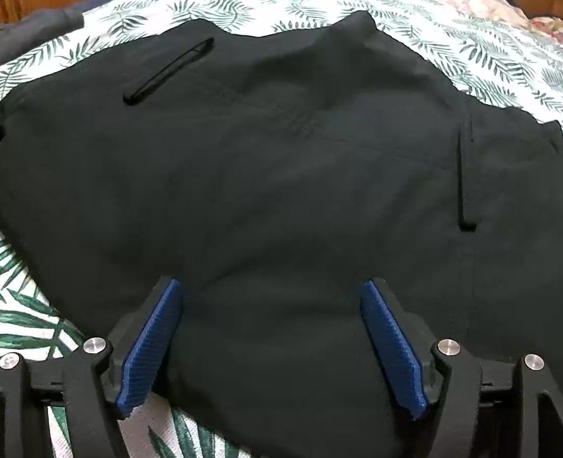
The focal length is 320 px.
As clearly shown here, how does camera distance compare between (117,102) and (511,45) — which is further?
(511,45)

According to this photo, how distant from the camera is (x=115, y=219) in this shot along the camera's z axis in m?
0.125

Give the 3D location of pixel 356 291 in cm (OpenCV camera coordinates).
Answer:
(2.9, 2.4, 11.8)

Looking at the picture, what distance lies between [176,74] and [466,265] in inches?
7.72

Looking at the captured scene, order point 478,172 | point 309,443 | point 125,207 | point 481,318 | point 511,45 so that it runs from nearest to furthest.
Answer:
1. point 309,443
2. point 481,318
3. point 125,207
4. point 478,172
5. point 511,45

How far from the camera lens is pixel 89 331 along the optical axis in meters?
0.105

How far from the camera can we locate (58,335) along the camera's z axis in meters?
0.105

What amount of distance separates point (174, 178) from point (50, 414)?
0.387ft

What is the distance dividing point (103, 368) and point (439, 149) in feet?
0.601

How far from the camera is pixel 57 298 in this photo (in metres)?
0.111

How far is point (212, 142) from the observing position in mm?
150

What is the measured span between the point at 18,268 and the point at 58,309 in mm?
40

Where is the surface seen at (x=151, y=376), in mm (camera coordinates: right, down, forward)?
(-37, 43, 79)

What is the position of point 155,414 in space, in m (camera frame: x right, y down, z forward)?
(-0.045, 0.070, 0.097)

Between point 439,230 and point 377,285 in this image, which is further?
point 439,230

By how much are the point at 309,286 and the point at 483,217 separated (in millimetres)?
95

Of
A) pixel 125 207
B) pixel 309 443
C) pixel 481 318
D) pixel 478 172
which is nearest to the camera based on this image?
pixel 309 443

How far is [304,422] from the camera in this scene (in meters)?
0.090

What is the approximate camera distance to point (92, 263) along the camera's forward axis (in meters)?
0.115

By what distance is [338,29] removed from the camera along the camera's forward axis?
0.210m

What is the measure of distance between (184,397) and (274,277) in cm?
5.6

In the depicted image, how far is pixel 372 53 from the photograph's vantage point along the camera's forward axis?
0.687 feet
